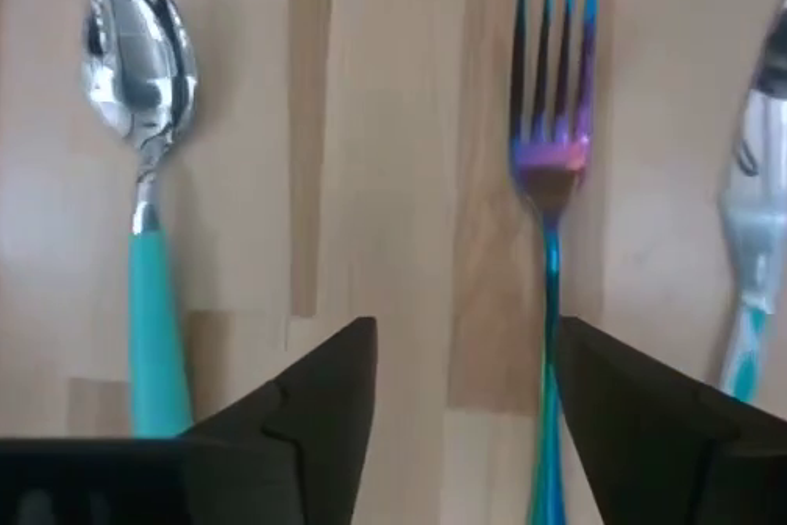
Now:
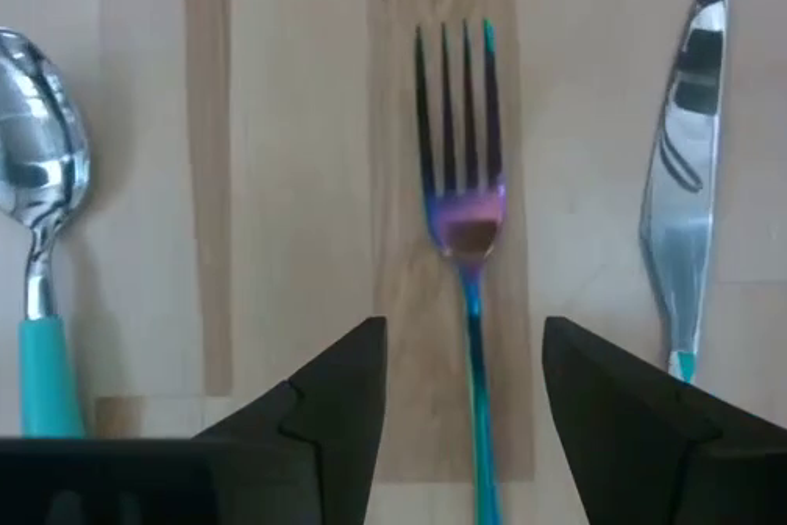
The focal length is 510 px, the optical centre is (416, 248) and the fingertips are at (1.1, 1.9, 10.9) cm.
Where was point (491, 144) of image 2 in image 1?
[579, 96]
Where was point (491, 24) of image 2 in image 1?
out of view
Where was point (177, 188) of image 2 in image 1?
[275, 120]
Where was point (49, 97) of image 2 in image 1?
[167, 24]
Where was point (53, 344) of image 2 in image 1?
[157, 258]
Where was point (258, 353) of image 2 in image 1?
[341, 281]
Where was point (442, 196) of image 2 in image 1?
[527, 142]
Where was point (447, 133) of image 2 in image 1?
[539, 81]
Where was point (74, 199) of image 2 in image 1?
[182, 122]
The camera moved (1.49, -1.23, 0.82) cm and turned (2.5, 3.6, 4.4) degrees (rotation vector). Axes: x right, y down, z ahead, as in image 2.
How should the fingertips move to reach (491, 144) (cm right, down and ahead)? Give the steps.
Match in image 1: (579, 96)
Lens distortion: small
Without the rotation = (579, 96) rotated by (-2.5, -3.6, -4.4) degrees = (532, 112)
Disparity in x = 532 - 491 = 41 px
Pixels from centre = 532 - 416 = 116 px
Depth = (focal length * move right - pixels from centre * move ahead) / disparity = (510 * 1.49 - 116 * 0.82) / 41 = (759.9 - 95.12) / 41 = 664.78 / 41 = 16.2 cm
Right of the camera = (x - centre x) * depth / focal length = (491 - 416) * 16.2 / 510 = 2.4 cm
Down from the camera = (y - centre y) * depth / focal length = (144 - 248) * 16.2 / 510 = -3.3 cm
From the fingertips = (right, down, depth) - fingertips = (2.4, -3.3, 16.2) - (1.1, 1.9, 10.9) = (1.3, -5.2, 5.3) cm
Would the fingertips close on that exact spot? no
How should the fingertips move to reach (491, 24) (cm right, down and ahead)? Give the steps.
Match in image 1: out of view, so can't triangulate
Estimated depth: about 15.5 cm
Right of the camera = (x - centre x) * depth / focal length = (491 - 416) * 15.5 / 510 = 2.3 cm
Down from the camera = (y - centre y) * depth / focal length = (24 - 248) * 15.5 / 510 = -6.8 cm
From the fingertips = (right, down, depth) - fingertips = (2.3, -6.8, 15.5) - (1.1, 1.9, 10.9) = (1.2, -8.7, 4.6) cm
Would the fingertips close on that exact spot? no
